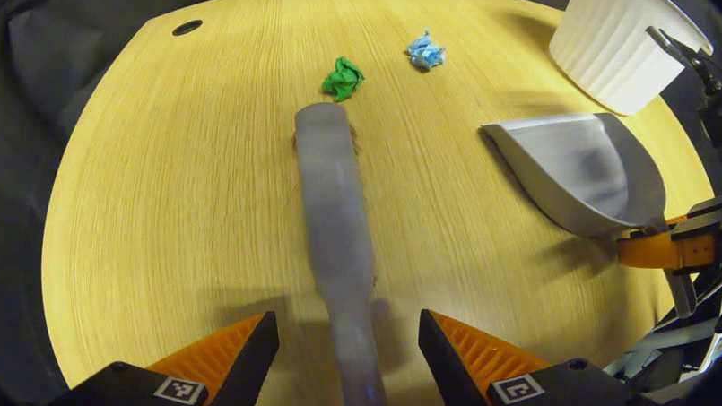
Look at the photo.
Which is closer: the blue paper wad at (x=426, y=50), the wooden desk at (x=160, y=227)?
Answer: The wooden desk.
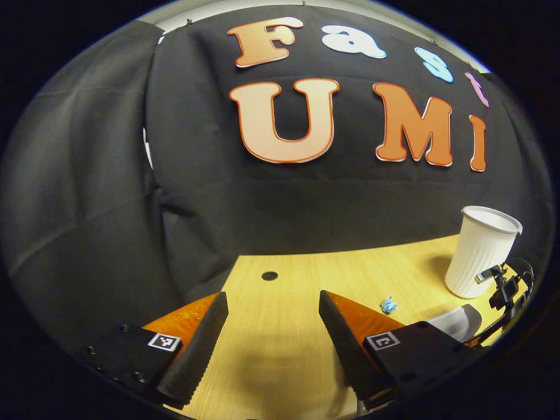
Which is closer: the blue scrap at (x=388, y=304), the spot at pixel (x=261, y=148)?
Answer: The blue scrap at (x=388, y=304).
